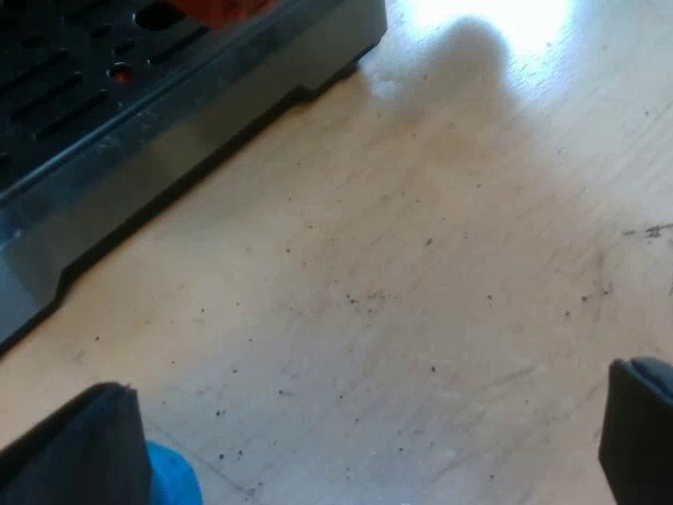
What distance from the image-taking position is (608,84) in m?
0.41

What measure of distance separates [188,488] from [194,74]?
17.1cm

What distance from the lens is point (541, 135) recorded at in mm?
376

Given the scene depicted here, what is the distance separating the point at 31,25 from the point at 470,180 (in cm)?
21.9

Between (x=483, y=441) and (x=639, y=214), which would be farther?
(x=639, y=214)

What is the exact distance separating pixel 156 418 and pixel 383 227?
138 millimetres

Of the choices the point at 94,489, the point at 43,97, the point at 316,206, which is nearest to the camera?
the point at 94,489

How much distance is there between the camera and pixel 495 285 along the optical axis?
1.028 feet

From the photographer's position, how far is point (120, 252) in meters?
0.30

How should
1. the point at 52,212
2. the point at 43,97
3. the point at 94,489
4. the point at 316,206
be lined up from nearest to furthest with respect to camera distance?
the point at 94,489 → the point at 52,212 → the point at 43,97 → the point at 316,206

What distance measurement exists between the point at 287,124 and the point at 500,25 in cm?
16.8

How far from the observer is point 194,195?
324 mm

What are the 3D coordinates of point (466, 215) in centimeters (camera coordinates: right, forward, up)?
(6.6, 33.6, 1.9)

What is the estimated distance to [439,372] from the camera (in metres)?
0.28

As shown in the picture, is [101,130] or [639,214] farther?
[639,214]

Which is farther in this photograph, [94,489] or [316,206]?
[316,206]

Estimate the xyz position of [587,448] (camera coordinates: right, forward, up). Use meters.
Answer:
(0.104, 0.271, -0.081)

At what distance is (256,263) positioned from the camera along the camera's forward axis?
306 mm

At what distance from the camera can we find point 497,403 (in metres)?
0.28

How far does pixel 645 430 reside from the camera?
9.9 cm

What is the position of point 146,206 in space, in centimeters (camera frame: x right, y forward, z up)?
(-9.0, 31.7, 2.2)

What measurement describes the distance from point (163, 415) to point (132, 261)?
75 mm

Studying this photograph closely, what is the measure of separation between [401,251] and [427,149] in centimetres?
7.1
